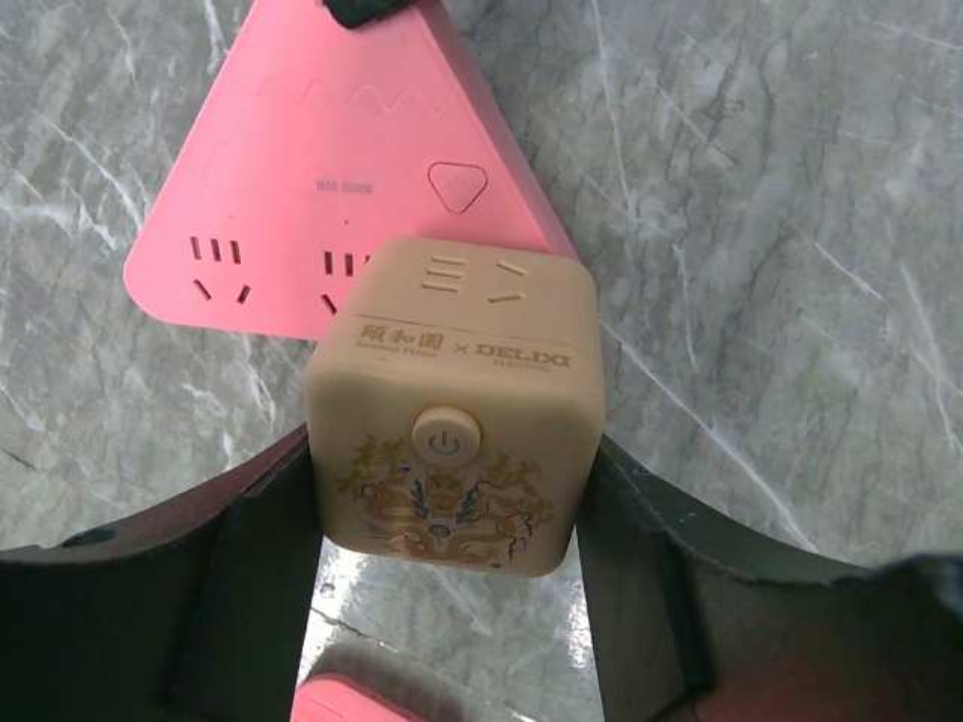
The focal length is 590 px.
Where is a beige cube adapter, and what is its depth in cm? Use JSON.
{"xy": [456, 391], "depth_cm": 10.4}
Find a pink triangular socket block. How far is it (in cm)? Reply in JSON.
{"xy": [339, 142], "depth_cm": 15.4}
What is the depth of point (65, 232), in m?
0.22
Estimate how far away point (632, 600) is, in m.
0.09
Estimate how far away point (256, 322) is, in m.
0.19
